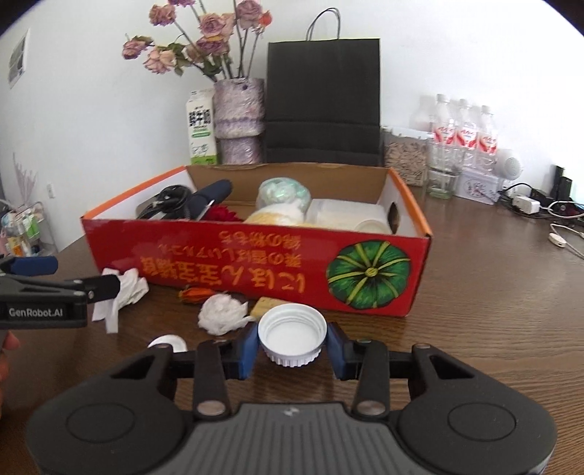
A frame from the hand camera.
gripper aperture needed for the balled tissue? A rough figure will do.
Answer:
40 millimeters
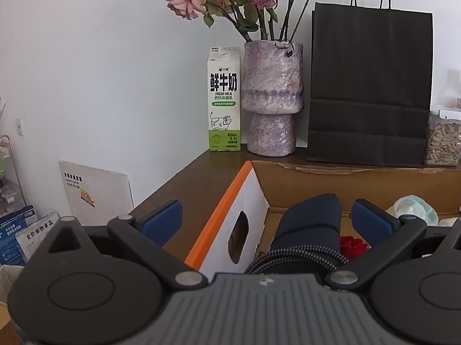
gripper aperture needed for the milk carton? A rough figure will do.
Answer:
72 millimeters
